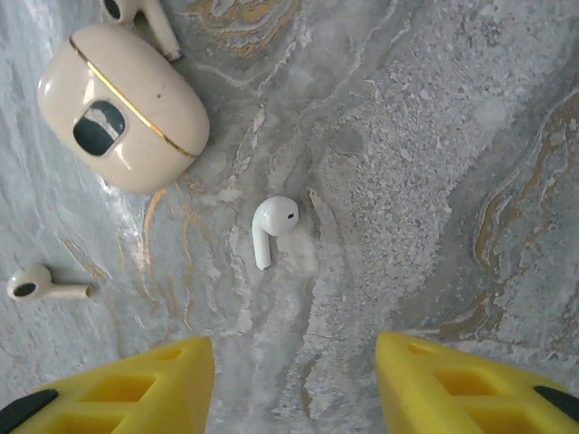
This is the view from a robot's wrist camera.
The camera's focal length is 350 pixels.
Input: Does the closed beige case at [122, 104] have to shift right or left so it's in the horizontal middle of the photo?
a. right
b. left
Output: a
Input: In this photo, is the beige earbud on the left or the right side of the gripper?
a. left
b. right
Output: a
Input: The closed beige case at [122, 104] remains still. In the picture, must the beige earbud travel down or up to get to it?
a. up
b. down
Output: a
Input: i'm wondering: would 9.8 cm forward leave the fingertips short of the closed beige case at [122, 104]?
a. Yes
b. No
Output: b
